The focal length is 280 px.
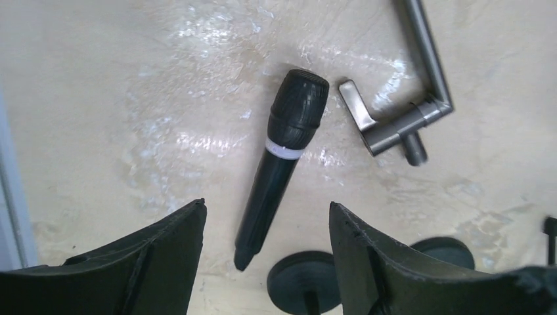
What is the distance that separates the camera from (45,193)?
296mm

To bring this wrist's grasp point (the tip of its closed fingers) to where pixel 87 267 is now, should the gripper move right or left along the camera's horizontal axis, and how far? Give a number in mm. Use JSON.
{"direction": "left", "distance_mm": 36}

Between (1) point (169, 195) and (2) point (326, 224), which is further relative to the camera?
(2) point (326, 224)

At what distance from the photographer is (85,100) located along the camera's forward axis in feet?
0.835

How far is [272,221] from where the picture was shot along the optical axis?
1.079ft

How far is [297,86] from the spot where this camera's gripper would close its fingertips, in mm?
112

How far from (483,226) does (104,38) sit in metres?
0.456

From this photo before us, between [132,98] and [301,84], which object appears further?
[132,98]

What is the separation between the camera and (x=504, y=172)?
315 millimetres

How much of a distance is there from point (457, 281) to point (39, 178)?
37.1 centimetres

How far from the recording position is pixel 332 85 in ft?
0.856

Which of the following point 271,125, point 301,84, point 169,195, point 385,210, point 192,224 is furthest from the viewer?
point 385,210

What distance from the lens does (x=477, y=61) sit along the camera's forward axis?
0.258 meters

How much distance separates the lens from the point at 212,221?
1.062 feet

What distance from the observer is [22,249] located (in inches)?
13.82

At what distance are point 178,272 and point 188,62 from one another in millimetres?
193

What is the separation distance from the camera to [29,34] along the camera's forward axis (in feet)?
0.750

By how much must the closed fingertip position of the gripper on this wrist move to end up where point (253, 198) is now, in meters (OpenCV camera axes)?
(-0.021, 0.014, 0.133)

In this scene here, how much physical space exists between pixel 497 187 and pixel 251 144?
287 millimetres

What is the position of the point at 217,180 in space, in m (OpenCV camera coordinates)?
(-0.069, 0.022, 0.300)

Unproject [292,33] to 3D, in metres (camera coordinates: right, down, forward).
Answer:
(0.008, -0.107, 0.239)

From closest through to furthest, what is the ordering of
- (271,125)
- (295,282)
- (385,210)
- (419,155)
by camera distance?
1. (271,125)
2. (419,155)
3. (385,210)
4. (295,282)

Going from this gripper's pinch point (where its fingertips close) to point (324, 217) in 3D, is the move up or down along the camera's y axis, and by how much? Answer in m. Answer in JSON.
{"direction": "down", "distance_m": 0.043}

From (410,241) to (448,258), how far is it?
54 millimetres

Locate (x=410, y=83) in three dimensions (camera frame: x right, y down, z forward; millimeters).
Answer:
(119, -72, 263)

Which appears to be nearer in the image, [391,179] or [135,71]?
[135,71]
